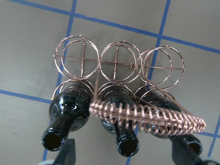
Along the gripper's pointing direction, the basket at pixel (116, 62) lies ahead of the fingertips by 29.1 centimeters.
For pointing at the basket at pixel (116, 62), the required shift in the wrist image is up.
